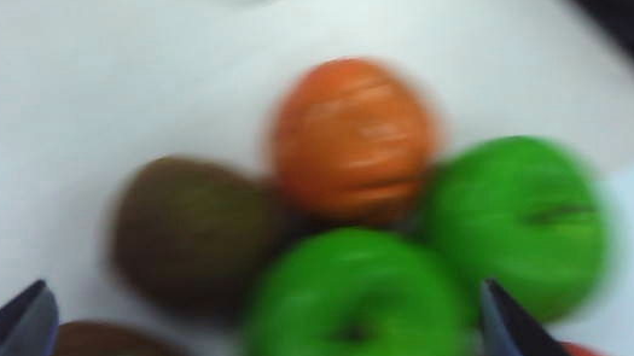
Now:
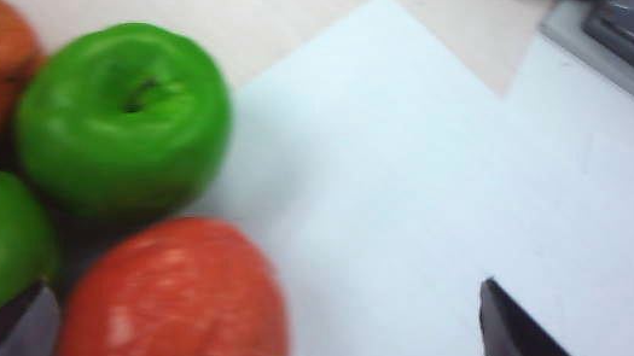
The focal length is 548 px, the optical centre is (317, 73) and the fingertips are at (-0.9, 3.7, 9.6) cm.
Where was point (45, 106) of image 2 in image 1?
[467, 202]
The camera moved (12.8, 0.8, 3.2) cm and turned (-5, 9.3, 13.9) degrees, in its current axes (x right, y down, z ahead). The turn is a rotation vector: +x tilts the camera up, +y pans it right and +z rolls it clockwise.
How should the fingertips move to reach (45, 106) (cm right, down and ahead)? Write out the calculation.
Same point in image 1: (467, 202)
Lens distortion: small
With the camera's turn undone = (467, 202) rotated by (5, -9.3, -13.9) degrees = (393, 122)
Disparity in x = 393 − 45 = 348 px
Pixels from centre = 393 − 317 = 76 px
Depth = (focal length × move right − pixels from centre × move ahead) ÷ disparity = (548 × 12.8 − 76 × 3.2) ÷ 348 = (7014.4 − 243.2) ÷ 348 = 6771.2 ÷ 348 = 19.5 cm
Right of the camera = (x − centre x) × depth ÷ focal length = (45 − 317) × 19.5 ÷ 548 = -9.7 cm
Down from the camera = (y − centre y) × depth ÷ focal length = (106 − 73) × 19.5 ÷ 548 = 1.2 cm
From the fingertips = (right, down, depth) − fingertips = (-9.7, 1.2, 19.5) − (-0.9, 3.7, 9.6) = (-8.8, -2.5, 9.9) cm
Between the fingers? no
